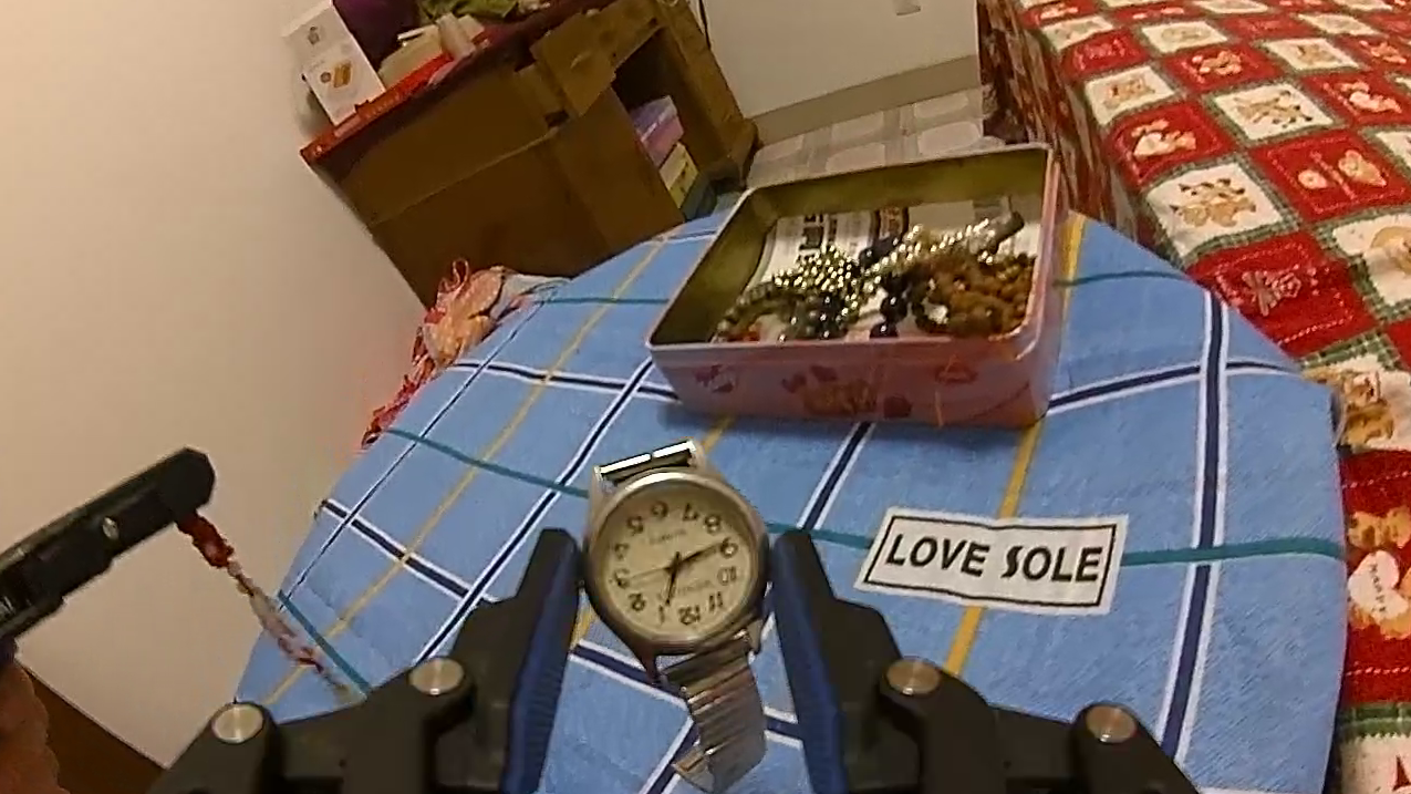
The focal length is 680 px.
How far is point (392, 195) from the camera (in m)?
1.395
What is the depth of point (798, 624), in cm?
9.2
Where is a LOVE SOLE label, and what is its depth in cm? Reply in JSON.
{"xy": [923, 553], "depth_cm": 23.2}
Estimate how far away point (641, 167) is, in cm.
147.7
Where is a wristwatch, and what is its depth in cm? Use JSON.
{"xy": [677, 548], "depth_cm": 11.8}
